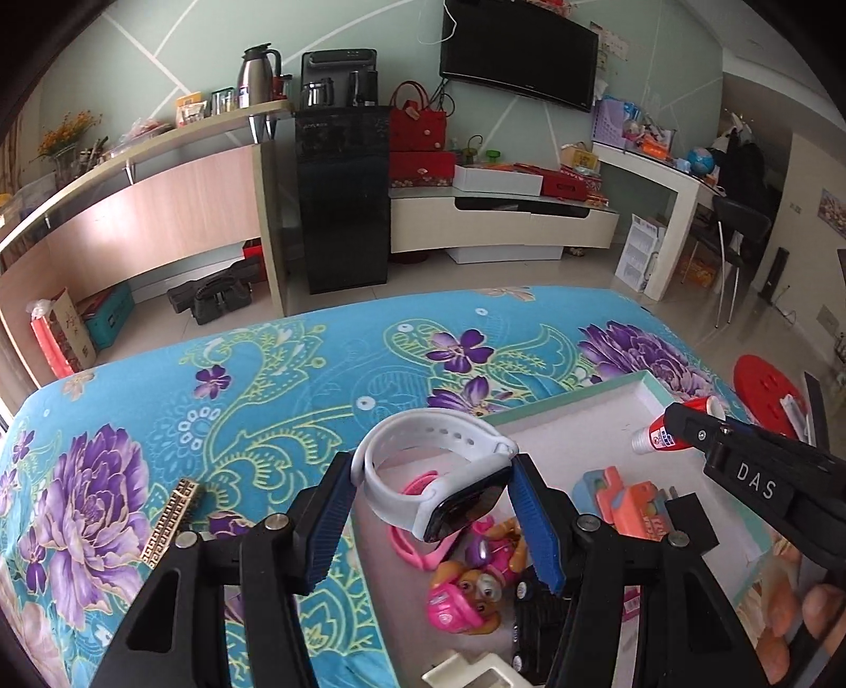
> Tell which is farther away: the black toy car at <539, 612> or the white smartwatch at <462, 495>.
the black toy car
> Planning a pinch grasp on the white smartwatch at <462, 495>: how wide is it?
approx. 5.4 cm
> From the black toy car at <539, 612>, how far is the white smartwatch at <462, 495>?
approx. 10.6 cm
